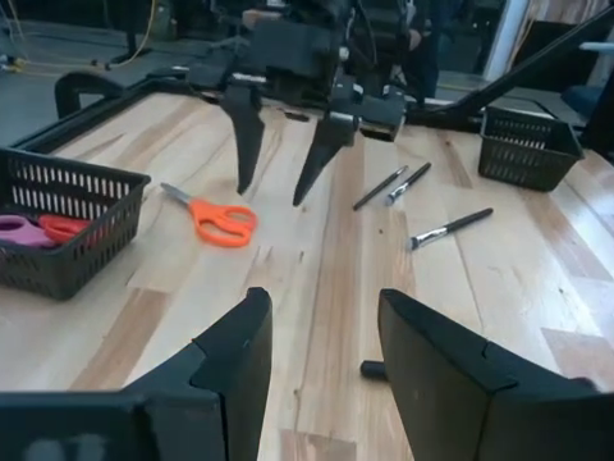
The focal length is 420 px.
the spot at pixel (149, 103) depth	649mm
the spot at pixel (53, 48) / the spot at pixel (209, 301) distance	4585mm
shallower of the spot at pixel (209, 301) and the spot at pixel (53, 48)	the spot at pixel (209, 301)
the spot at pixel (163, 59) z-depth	3847mm
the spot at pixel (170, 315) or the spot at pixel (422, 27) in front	the spot at pixel (170, 315)
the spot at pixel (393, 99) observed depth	324mm
